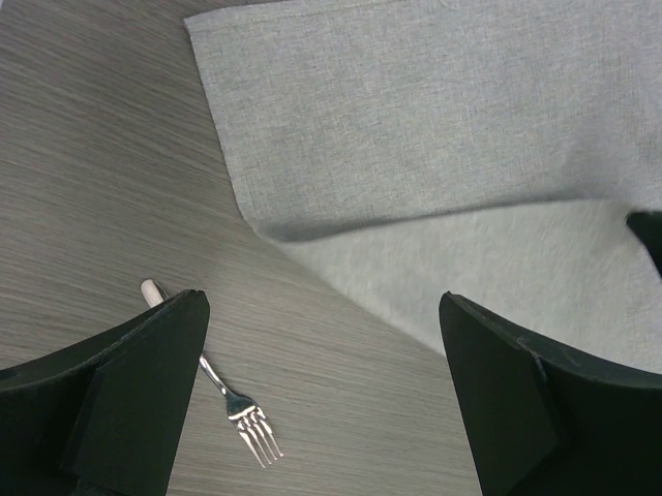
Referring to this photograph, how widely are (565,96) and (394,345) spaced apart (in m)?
0.25

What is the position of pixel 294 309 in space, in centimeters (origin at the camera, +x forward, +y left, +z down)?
(30.7, 2.9, 4.5)

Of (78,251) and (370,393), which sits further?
(370,393)

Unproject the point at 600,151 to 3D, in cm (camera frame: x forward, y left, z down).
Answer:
(35.1, -23.5, -8.7)

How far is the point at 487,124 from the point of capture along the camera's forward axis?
1.050 feet

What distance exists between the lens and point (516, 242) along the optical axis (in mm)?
346

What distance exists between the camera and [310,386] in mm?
322

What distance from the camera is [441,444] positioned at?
36.5 centimetres

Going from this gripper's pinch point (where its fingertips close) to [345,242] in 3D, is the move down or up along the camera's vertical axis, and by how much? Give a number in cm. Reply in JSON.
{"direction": "up", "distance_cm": 2.4}

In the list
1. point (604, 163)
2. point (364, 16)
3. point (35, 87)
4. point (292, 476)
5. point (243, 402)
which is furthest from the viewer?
point (604, 163)

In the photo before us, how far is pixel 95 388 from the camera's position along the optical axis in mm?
77

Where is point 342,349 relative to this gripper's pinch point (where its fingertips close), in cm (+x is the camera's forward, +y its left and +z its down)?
(17.4, -1.2, 6.1)

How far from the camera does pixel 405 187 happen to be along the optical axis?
312mm

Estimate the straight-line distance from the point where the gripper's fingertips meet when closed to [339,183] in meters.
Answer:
0.16

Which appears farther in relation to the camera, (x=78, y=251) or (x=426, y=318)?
(x=426, y=318)

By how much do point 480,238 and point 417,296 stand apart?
0.07 m

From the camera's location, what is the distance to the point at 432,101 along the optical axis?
12.03 inches

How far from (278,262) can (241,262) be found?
0.03m

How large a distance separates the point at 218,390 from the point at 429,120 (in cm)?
25.8

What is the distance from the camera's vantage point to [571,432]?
0.230 ft

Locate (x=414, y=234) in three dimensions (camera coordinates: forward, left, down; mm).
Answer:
(321, -65, -13)

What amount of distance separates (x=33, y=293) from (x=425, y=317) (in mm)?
283

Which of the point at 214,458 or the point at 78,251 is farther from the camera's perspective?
the point at 214,458

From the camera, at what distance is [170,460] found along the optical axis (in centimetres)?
11.5

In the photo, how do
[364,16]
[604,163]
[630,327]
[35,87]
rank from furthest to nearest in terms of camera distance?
1. [630,327]
2. [604,163]
3. [364,16]
4. [35,87]

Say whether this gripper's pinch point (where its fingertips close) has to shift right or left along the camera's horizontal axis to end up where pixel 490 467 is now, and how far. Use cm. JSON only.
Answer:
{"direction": "right", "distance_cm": 4.5}
